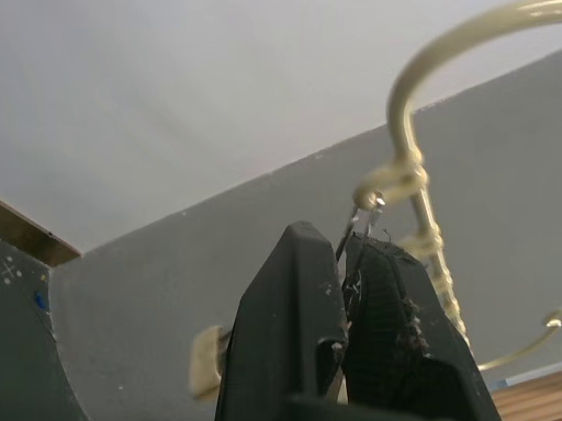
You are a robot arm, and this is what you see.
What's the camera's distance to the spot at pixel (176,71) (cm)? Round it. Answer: 60 centimeters.
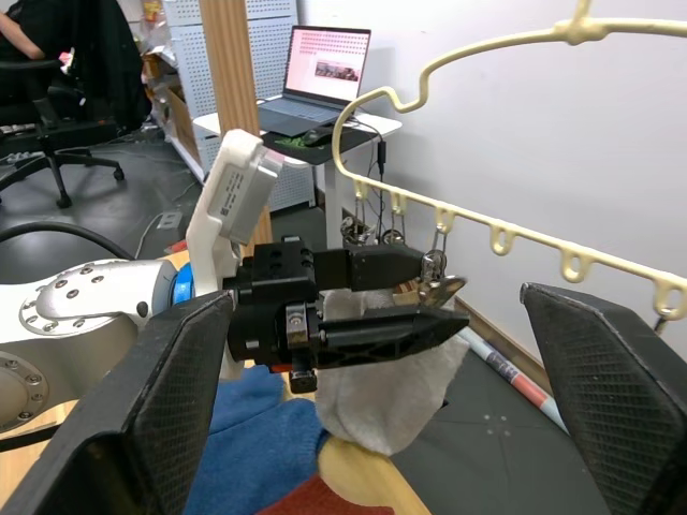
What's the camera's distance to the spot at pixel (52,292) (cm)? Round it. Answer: 20 centimeters.
